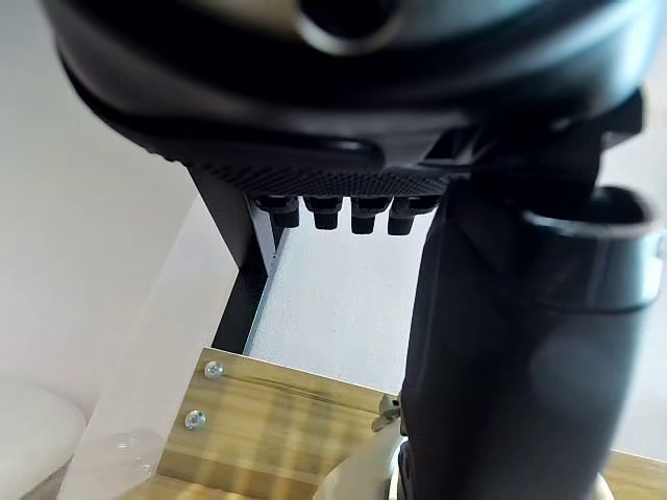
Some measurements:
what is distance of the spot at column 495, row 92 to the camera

I'd estimate 0.042 metres.

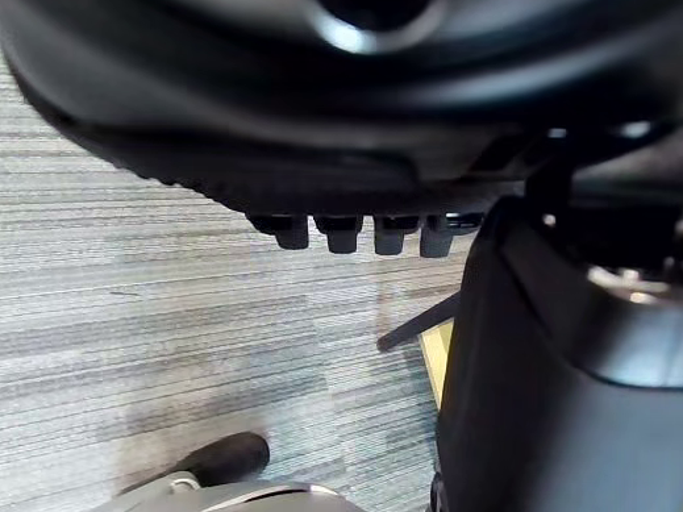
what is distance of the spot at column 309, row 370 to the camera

I'd estimate 0.552 metres.

